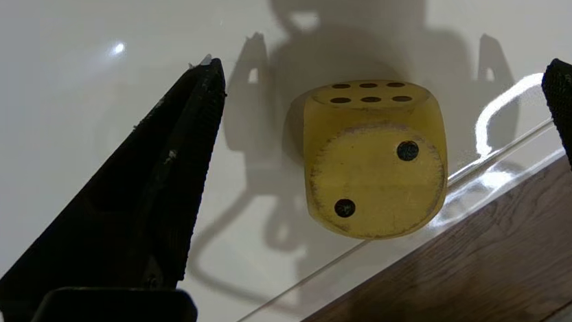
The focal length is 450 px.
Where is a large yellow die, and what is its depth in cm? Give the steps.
Pixel: (376, 158)
Edge pixels: (305, 163), (446, 155)
Size in pixels = sqrt((446 - 305)^2 + (163 - 155)^2) = 141 px
True size: about 4.9 cm
Depth = focal length * true size / size in pixels = 450 * 4.9 / 141 = 15.6 cm
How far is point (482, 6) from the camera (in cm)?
18.3
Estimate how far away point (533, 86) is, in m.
0.192
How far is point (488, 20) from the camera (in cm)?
18.5
